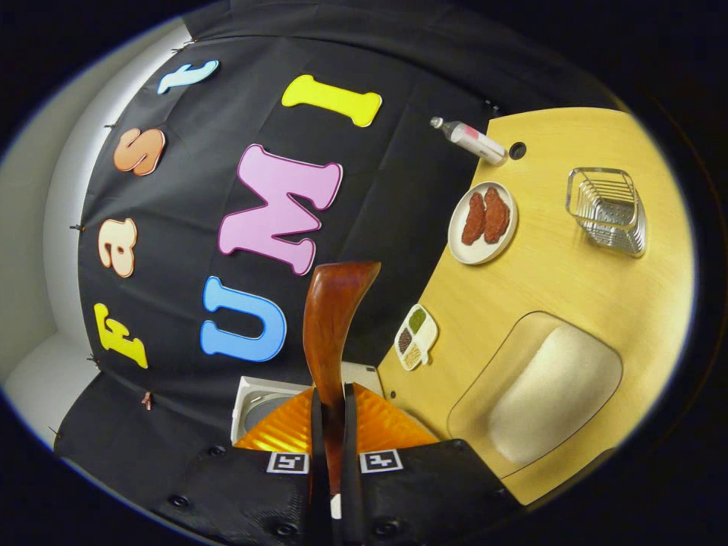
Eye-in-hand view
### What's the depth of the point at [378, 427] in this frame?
That's 8.8 centimeters.

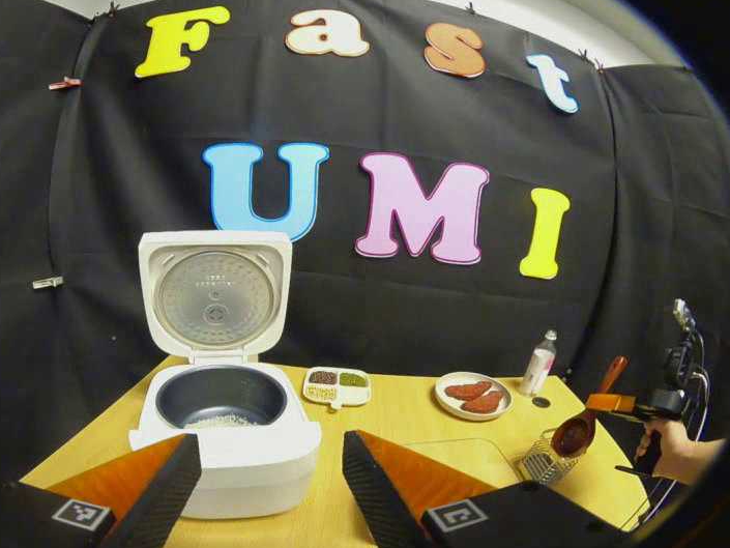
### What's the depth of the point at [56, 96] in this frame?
That's 53.2 centimeters.

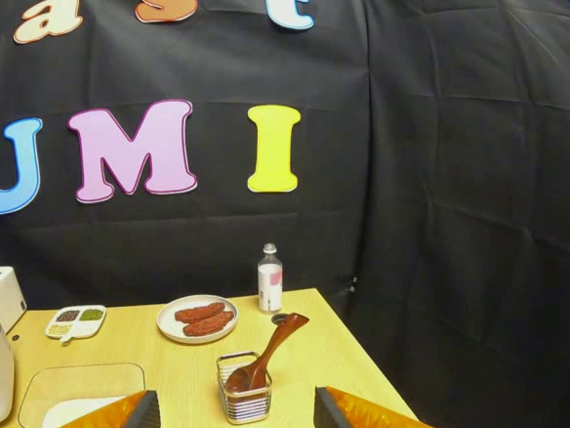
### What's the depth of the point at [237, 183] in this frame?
That's 93.1 centimeters.

